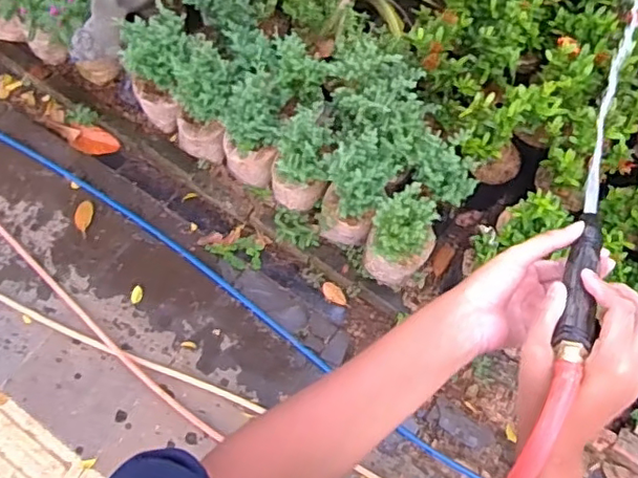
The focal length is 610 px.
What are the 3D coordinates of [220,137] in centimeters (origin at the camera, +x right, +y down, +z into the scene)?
(-24.9, -25.7, 154.2)

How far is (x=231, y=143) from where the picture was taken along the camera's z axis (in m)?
1.500

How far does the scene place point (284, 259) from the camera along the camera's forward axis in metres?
1.589

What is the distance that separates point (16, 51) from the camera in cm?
176.0

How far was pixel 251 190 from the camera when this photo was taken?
1.578m

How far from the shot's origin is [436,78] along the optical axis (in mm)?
1406

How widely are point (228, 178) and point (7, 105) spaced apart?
692mm

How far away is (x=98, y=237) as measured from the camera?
1567 millimetres

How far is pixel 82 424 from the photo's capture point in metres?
1.384

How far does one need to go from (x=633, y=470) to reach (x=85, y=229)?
4.699 feet

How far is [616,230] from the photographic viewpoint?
4.513 ft

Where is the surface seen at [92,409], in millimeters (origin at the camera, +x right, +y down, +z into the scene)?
(-521, 393, 1399)

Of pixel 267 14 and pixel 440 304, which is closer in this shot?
pixel 440 304

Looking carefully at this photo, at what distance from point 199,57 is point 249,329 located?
2.167ft

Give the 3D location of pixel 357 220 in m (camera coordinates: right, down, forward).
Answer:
(0.090, -0.043, 1.427)

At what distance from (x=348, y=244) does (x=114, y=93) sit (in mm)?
807

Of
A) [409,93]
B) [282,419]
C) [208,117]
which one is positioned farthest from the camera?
[208,117]

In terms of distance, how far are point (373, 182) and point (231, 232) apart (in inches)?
18.32

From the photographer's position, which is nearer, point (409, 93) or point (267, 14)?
point (409, 93)

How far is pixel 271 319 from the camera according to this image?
4.992 ft

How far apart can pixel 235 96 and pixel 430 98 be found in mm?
480

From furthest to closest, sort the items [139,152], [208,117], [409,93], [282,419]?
[139,152] → [208,117] → [409,93] → [282,419]

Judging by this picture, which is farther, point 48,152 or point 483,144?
point 48,152
